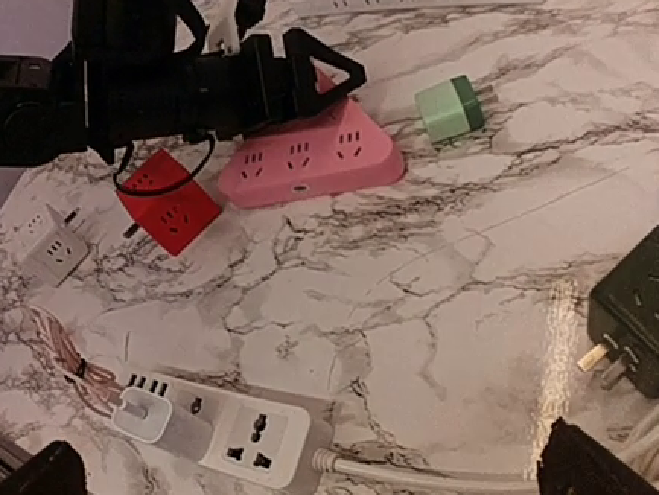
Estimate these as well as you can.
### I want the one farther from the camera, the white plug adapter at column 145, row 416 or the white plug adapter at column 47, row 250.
white plug adapter at column 47, row 250

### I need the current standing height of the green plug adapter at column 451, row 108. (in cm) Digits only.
2.8

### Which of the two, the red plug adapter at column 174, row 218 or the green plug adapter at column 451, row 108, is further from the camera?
red plug adapter

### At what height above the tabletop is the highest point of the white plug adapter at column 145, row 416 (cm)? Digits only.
7.8

